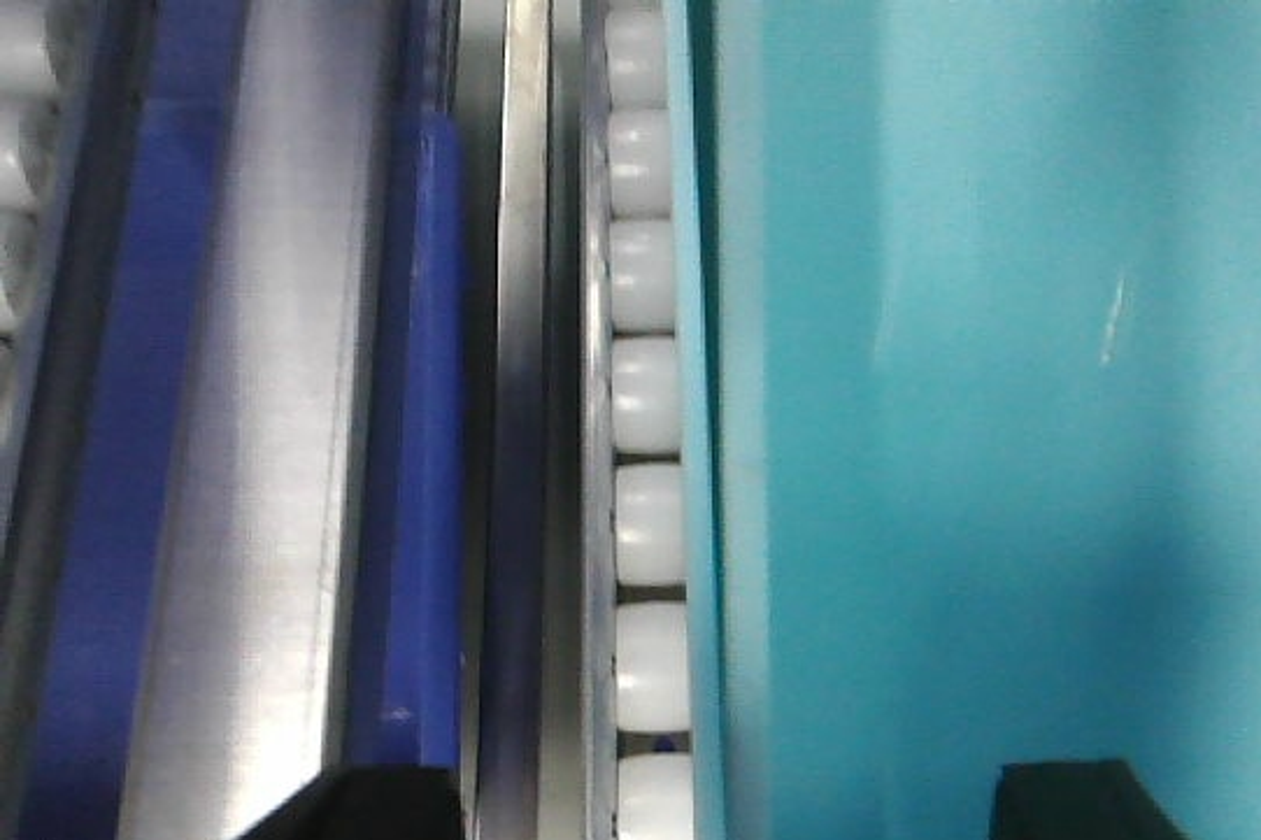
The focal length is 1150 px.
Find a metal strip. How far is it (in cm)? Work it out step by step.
Location: (240, 699)
Opposite edges: (178, 445), (360, 472)
Size in the image = sqrt((360 - 178)^2 + (472 - 445)^2) = 184 px
Actual size ≈ 3.8 cm
Distance = focal length * actual size / size in the image = 1150 * 3.8 / 184 = 23.8 cm
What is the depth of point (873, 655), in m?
0.229
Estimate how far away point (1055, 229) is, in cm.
22.8
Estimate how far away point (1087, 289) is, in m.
0.227
